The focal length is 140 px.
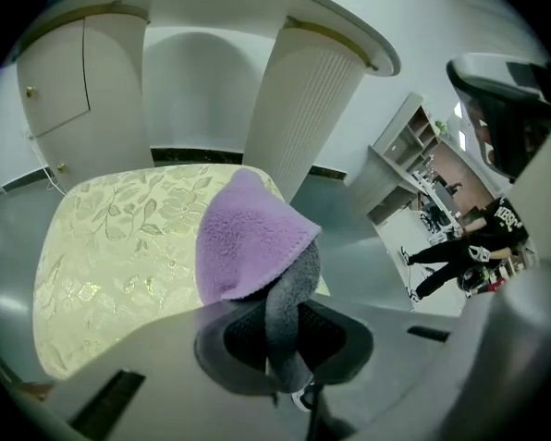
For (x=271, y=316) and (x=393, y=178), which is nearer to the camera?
(x=271, y=316)

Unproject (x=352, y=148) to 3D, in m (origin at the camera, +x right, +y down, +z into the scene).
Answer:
(0.673, -0.639, 1.056)

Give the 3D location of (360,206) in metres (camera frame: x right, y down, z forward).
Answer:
(0.804, -0.136, 1.205)

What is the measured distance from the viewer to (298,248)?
84mm

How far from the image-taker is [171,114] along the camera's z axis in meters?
0.537

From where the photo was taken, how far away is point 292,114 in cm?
33.2

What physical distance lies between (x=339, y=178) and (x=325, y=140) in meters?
1.015

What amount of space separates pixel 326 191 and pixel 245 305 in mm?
1188

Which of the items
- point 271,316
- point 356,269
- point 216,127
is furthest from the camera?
point 356,269

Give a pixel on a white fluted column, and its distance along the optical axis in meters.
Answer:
(302,110), 0.320 meters

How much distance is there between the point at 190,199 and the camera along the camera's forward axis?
0.141 meters

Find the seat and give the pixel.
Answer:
(107, 258)

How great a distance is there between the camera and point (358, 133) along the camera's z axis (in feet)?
3.073

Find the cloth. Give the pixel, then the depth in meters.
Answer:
(251, 234), 0.098 meters

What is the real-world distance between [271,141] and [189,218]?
38.2 centimetres

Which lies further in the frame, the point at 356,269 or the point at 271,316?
the point at 356,269

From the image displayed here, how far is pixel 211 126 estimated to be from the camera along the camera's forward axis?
0.674 meters

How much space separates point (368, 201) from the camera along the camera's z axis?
1.177m

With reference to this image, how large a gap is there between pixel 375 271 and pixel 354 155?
1008 mm

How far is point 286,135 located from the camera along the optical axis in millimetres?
382
